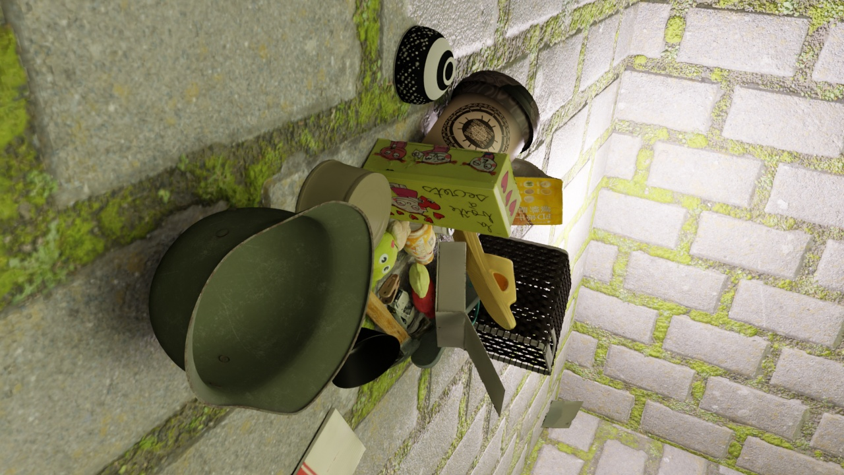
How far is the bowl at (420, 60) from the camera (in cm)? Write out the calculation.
Edge pixels: (422, 25), (422, 104)
Physical size across the line of sight ≈ 12.3 cm
Apparent size = 104 − 25 = 79 px
Focal length ≈ 610 px
Depth = focal length × physical size ÷ apparent size = 610 × 12.3 ÷ 79 = 95.0 cm
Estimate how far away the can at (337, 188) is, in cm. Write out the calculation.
Edge pixels: (304, 181), (389, 219)
Physical size across the line of sight ≈ 12.9 cm
Apparent size = √((389 − 304)² + (219 − 181)²) = 93 px
Depth = focal length × physical size ÷ apparent size = 610 × 12.9 ÷ 93 = 84.6 cm
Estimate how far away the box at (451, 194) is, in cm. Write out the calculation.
Edge pixels: (362, 167), (519, 193)
Physical size across the line of sight ≈ 24.0 cm
Apparent size = √((519 − 362)² + (193 − 167)²) = 159 px
Depth = focal length × physical size ÷ apparent size = 610 × 24.0 ÷ 159 = 92.1 cm
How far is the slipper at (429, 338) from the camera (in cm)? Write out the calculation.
Edge pixels: (473, 288), (416, 366)
Physical size across the line of sight ≈ 21.2 cm
Apparent size = √((473 − 416)² + (366 − 288)²) = 97 px
Depth = focal length × physical size ÷ apparent size = 610 × 21.2 ÷ 97 = 133.3 cm
